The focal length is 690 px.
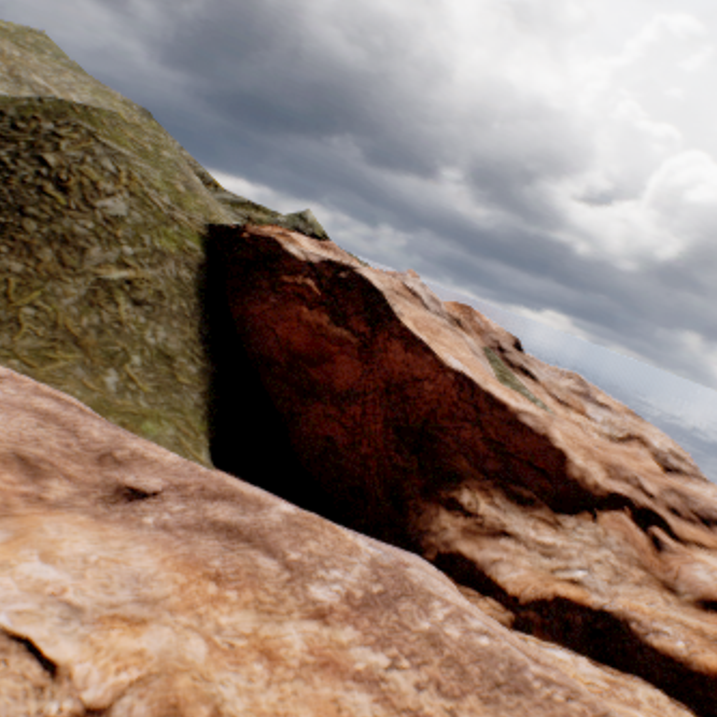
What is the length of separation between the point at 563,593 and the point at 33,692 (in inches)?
766

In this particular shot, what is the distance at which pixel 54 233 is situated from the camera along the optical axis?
31448 mm

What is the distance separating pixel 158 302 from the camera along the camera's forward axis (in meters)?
32.7

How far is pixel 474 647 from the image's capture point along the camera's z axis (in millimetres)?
16912

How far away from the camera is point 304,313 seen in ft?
115

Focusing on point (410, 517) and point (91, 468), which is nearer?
point (91, 468)

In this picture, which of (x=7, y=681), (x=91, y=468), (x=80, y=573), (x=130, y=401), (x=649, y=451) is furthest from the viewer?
(x=649, y=451)

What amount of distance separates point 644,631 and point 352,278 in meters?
20.2

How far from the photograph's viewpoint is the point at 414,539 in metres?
29.2

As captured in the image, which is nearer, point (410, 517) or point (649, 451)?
point (410, 517)

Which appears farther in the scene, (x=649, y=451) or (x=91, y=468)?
(x=649, y=451)

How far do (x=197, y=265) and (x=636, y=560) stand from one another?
25.8 m

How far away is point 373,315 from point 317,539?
16.4 m

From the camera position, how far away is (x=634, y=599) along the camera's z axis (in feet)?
93.7

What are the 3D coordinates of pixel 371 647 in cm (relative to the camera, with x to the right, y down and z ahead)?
(38, 654, 1625)

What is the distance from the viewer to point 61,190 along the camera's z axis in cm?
3355

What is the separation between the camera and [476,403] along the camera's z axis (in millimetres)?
32788

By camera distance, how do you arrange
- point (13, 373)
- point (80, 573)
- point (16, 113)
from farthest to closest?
1. point (16, 113)
2. point (13, 373)
3. point (80, 573)

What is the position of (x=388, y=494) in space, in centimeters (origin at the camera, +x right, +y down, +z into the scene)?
(145, 579, 3032)

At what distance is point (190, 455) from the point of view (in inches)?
1114

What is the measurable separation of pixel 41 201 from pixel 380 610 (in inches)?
992

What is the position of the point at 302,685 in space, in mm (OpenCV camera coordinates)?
(-1071, 6707, 14856)

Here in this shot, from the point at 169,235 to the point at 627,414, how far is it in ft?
120
